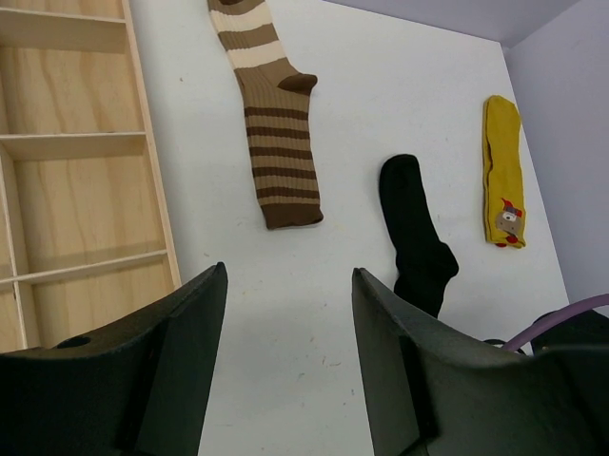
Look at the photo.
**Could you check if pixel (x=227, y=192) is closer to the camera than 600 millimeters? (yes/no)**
yes

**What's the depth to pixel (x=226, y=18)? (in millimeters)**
436

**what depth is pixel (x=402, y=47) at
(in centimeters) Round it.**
57

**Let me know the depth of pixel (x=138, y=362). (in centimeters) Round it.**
7

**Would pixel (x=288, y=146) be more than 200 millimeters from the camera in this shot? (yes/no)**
yes

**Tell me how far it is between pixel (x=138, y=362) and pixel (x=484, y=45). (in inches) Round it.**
31

